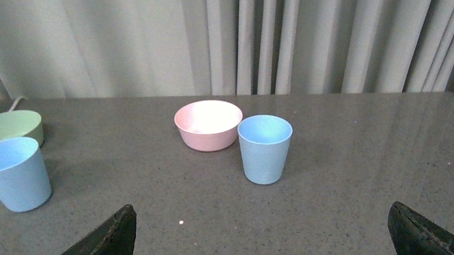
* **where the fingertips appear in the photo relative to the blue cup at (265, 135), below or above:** below
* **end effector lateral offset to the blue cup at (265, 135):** right: 36 millimeters
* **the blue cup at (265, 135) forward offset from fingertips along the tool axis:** 339 millimeters
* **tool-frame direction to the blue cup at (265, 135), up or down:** down
